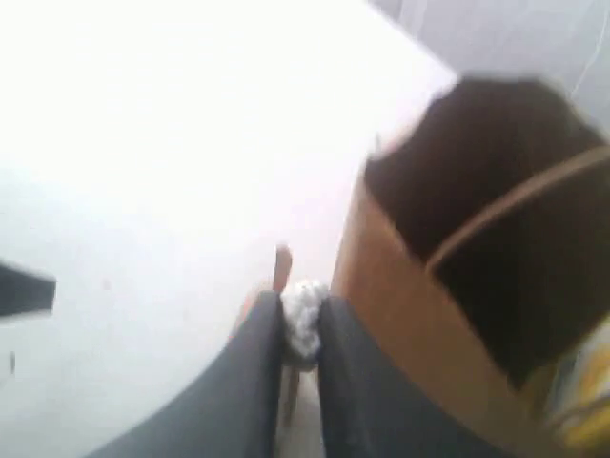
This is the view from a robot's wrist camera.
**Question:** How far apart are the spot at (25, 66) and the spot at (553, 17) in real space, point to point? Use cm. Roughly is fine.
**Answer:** approx 81 centimeters

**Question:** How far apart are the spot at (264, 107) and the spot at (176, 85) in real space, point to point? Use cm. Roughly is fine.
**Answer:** approx 14 centimeters

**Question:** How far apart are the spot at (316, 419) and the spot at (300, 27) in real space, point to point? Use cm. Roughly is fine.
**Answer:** approx 71 centimeters

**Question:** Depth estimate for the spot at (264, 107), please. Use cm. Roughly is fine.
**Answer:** Depth: 72 centimeters.

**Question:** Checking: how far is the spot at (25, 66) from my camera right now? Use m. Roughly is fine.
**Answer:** Roughly 0.74 meters from the viewpoint.

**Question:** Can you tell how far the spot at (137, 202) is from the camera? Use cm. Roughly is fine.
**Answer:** I'd say 58 centimeters.

